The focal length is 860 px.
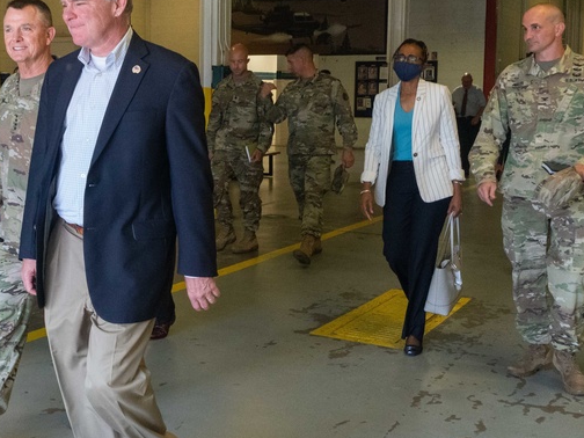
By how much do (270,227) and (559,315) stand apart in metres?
5.22

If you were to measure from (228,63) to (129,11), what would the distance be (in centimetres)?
528

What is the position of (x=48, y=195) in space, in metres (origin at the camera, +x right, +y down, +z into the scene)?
(-0.75, -0.07, 2.65)

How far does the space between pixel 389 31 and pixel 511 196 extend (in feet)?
29.7

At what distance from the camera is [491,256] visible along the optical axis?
774 cm

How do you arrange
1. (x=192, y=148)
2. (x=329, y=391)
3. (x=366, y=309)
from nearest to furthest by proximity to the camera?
(x=192, y=148) → (x=329, y=391) → (x=366, y=309)

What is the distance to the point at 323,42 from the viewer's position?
68.7ft

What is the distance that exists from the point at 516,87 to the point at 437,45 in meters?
16.1

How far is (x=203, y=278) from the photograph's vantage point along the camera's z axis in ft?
8.61

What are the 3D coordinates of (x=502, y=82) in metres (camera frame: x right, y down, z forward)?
(1.08, -0.70, 4.46)

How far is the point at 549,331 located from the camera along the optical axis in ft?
14.5

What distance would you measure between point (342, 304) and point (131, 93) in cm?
371

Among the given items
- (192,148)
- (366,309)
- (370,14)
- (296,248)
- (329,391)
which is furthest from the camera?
(370,14)

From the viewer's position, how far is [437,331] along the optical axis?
5347mm

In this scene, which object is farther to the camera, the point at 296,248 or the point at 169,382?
the point at 296,248

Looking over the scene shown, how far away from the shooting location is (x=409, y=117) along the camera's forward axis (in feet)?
15.8

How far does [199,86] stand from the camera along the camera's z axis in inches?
107

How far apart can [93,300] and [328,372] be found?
7.15 feet

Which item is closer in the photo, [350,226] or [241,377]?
[241,377]

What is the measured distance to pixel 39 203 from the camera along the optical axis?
2.68 m

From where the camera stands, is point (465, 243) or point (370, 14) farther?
point (370, 14)

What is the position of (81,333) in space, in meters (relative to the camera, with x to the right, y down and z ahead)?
(-0.67, 0.36, 2.75)

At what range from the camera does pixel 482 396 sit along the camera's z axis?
4225 millimetres
